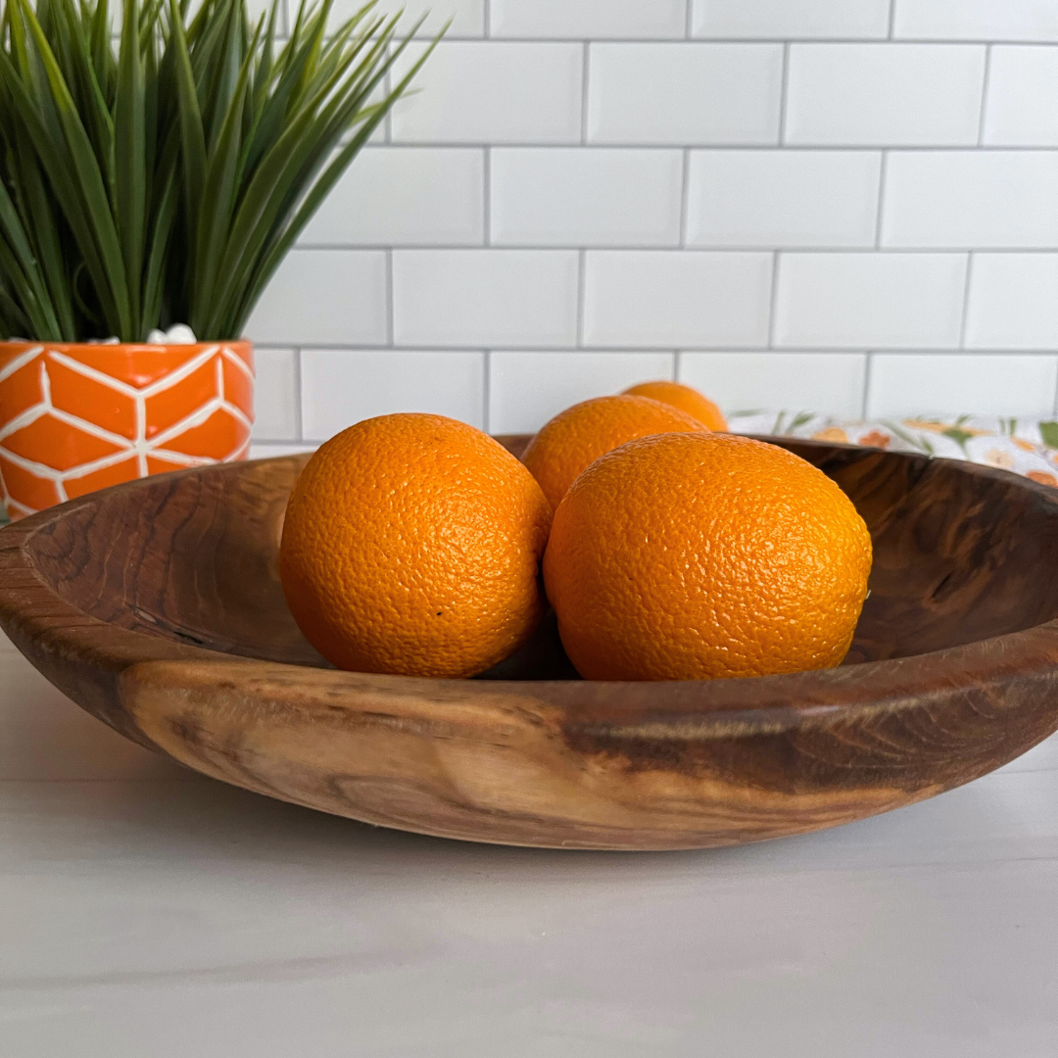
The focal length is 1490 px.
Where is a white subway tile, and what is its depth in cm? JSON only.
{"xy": [884, 94], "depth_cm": 116.2}
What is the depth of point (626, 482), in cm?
59.0
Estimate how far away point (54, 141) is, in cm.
89.7
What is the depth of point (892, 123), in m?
1.17
